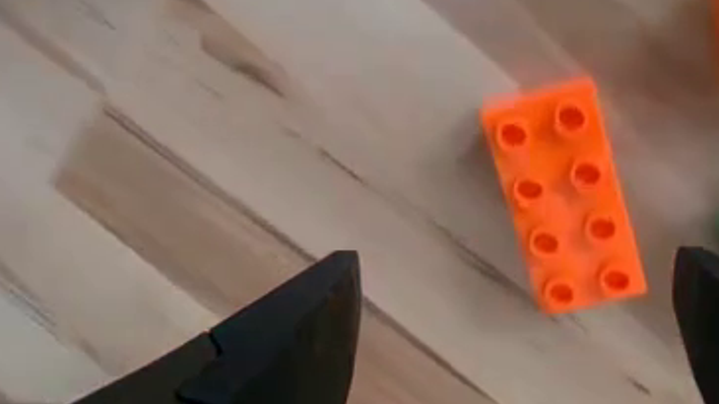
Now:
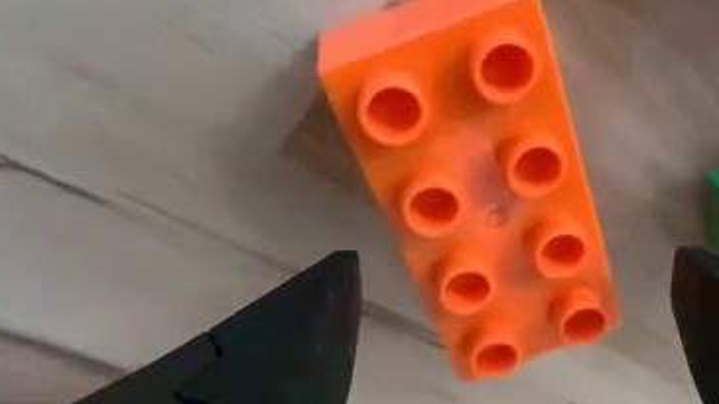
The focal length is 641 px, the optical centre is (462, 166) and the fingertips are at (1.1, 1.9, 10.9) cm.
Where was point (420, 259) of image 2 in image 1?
[521, 222]
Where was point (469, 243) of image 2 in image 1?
[548, 215]
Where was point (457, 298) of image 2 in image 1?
[539, 250]
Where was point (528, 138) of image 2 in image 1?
[582, 157]
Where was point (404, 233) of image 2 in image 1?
[513, 204]
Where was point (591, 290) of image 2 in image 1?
[620, 259]
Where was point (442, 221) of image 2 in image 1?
[532, 199]
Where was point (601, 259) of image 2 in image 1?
[630, 242]
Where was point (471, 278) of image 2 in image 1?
[548, 238]
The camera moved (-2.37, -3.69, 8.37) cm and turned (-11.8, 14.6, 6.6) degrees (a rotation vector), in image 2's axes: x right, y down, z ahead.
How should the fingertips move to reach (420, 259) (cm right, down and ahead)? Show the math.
In image 1: (521, 222)
Lens distortion: small
With the camera's turn undone = (521, 222) rotated by (11.8, -14.6, -6.6) degrees = (355, 91)
Shift in y = 91 − 259 = -168 px
Pixels from centre = 91 − 166 = -75 px
Depth = (focal length × move down − pixels from centre × move ahead) ÷ shift = (641 × (-3.69) − (-75) × 8.37) ÷ (-168) = (-2365.29 − (-627.75)) ÷ (-168) = -1737.54 ÷ (-168) = 10.3 cm
Right of the camera = (x − centre x) × depth ÷ focal length = (420 − 462) × 10.3 ÷ 641 = -0.7 cm
Down from the camera = (y − centre y) × depth ÷ focal length = (259 − 166) × 10.3 ÷ 641 = 1.5 cm
From the fingertips = (right, down, depth) − fingertips = (-0.7, 1.5, 10.3) − (1.1, 1.9, 10.9) = (-1.8, -0.4, -0.6) cm
Is that point where the fingertips would close? yes
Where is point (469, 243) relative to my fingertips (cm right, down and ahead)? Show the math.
In image 1: (548, 215)
Lens distortion: small
With the camera's turn undone = (548, 215) rotated by (11.8, -14.6, -6.6) degrees = (381, 81)
Shift in y = 81 − 243 = -162 px
Pixels from centre = 81 − 166 = -85 px
Depth = (focal length × move down − pixels from centre × move ahead) ÷ shift = (641 × (-3.69) − (-85) × 8.37) ÷ (-162) = (-2365.29 − (-711.45)) ÷ (-162) = -1653.84 ÷ (-162) = 10.2 cm
Right of the camera = (x − centre x) × depth ÷ focal length = (469 − 462) × 10.2 ÷ 641 = 0.1 cm
Down from the camera = (y − centre y) × depth ÷ focal length = (243 − 166) × 10.2 ÷ 641 = 1.2 cm
From the fingertips = (right, down, depth) − fingertips = (0.1, 1.2, 10.2) − (1.1, 1.9, 10.9) = (-1.0, -0.7, -0.7) cm
Is that point where the fingertips would close? yes
